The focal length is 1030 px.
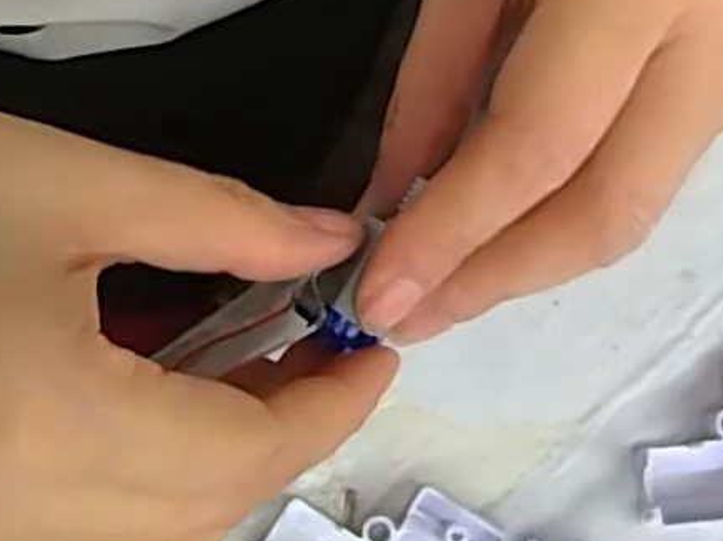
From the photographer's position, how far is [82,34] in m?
0.250

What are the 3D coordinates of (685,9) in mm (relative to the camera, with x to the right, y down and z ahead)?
(55, -44, 182)

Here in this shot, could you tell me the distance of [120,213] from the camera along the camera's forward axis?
17.5 centimetres

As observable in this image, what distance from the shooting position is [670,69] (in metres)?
0.184

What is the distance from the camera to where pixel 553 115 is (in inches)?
7.06

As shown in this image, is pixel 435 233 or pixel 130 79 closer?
pixel 435 233

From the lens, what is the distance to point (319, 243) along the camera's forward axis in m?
0.196

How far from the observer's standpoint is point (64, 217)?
6.58 inches

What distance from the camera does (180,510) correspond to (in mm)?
170

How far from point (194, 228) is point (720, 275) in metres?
0.132

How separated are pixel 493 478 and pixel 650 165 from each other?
8.5 centimetres

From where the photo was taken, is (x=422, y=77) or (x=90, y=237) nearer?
(x=90, y=237)

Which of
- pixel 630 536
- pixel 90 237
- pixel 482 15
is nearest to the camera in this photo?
pixel 90 237

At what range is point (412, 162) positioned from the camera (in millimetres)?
214

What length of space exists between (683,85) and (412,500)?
0.103 m

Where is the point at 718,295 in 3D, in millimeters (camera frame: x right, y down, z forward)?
(84, 6, 246)

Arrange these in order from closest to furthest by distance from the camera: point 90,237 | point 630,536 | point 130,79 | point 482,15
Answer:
1. point 90,237
2. point 482,15
3. point 630,536
4. point 130,79

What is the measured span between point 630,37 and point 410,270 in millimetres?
55

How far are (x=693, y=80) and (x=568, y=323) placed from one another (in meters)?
0.074

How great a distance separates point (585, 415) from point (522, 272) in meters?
0.060

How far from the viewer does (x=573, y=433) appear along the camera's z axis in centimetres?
23.6

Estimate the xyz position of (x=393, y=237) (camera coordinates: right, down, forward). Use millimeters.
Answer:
(6, -6, 193)

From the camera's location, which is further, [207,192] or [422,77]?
[422,77]
